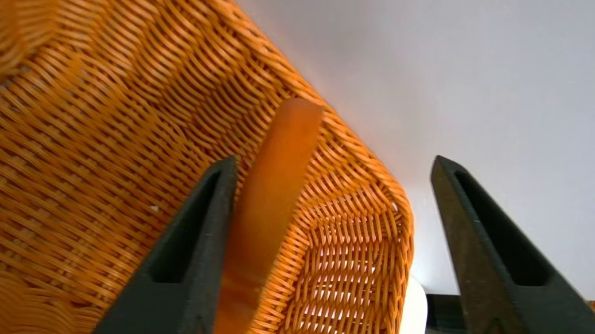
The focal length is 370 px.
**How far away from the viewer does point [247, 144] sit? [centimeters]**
Approximately 25.3 cm.

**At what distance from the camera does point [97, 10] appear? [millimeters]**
Its depth is about 200 mm.

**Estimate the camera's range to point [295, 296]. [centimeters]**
28.2 cm, roughly.

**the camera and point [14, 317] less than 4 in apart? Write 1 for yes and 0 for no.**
0

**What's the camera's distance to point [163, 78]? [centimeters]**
About 22.7 cm from the camera.

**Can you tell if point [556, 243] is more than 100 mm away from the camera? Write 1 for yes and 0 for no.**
1

